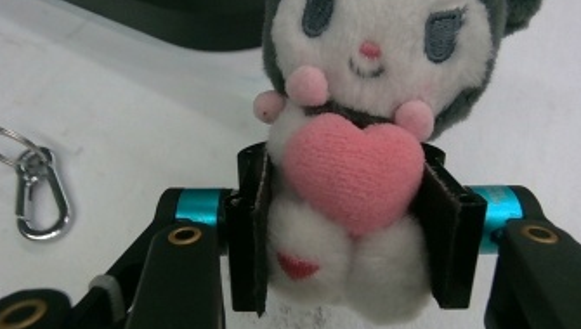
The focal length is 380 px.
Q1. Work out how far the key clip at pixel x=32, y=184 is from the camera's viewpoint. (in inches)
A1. 7.2

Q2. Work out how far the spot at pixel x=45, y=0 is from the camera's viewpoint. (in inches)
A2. 9.3

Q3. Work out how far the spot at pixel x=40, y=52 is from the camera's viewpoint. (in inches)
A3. 8.7

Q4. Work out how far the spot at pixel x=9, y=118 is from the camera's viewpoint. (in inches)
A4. 8.0

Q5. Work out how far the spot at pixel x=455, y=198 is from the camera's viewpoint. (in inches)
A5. 2.9

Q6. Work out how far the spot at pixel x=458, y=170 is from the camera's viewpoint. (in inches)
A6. 7.3

